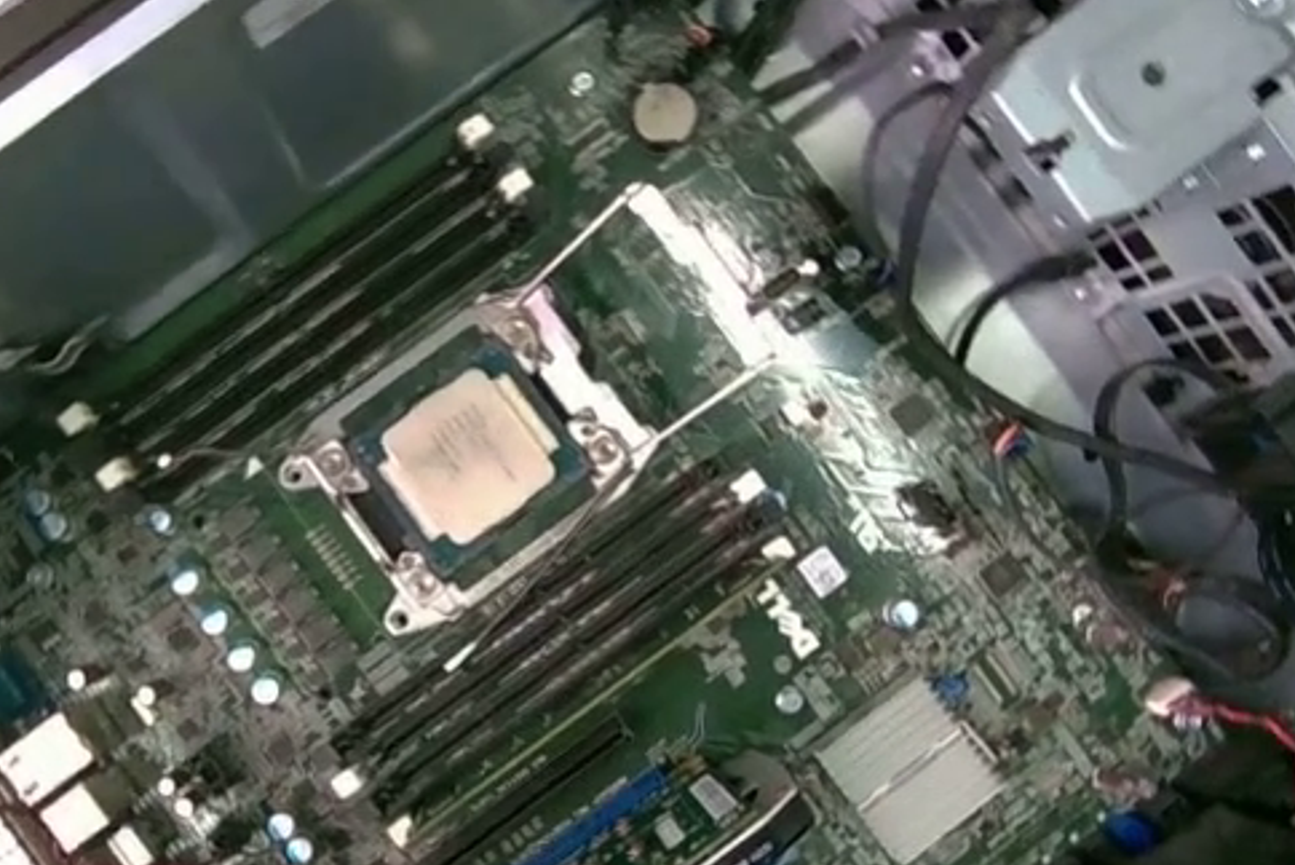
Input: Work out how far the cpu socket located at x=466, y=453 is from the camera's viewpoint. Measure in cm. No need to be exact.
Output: It's about 32 cm away.
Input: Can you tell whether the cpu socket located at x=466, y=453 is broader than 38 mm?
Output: Yes
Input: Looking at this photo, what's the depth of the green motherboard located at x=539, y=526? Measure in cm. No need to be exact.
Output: 33 cm, roughly.
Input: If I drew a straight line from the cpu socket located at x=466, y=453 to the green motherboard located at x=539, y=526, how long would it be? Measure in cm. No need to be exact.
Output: Just about 3 cm.
